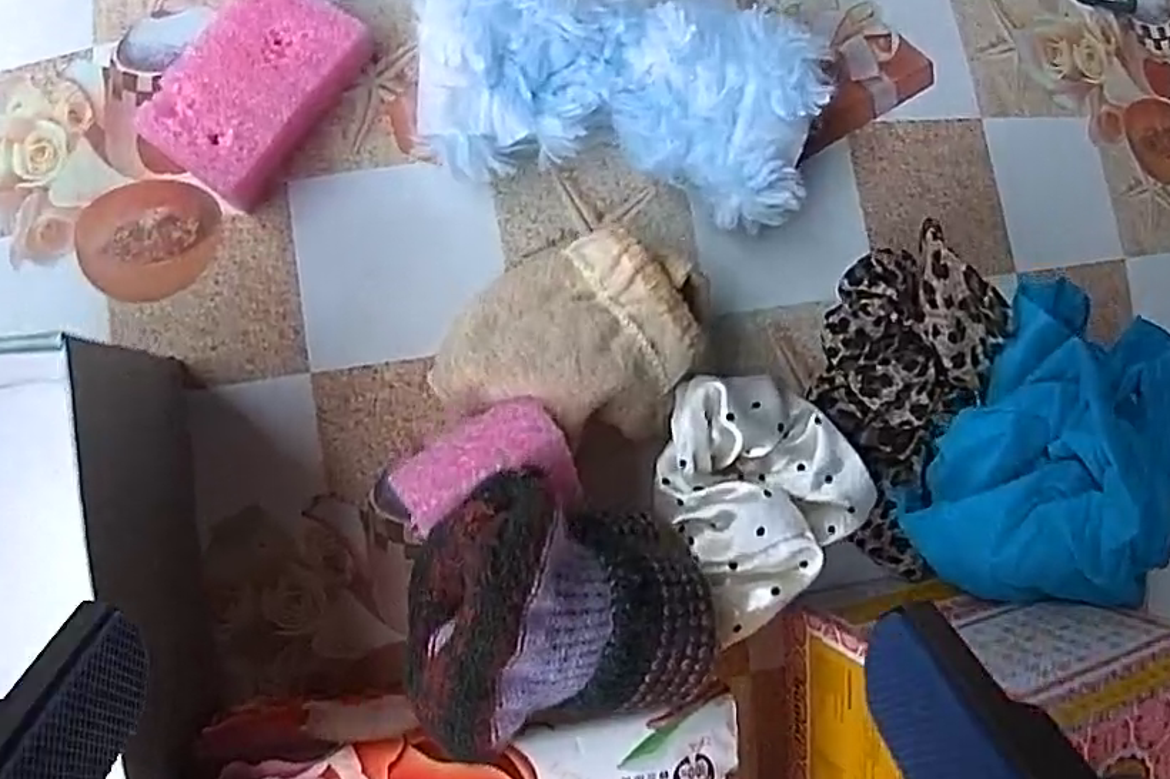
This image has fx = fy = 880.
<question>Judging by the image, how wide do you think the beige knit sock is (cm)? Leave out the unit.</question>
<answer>6.4</answer>
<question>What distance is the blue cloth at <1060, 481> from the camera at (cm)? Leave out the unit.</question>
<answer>19.7</answer>
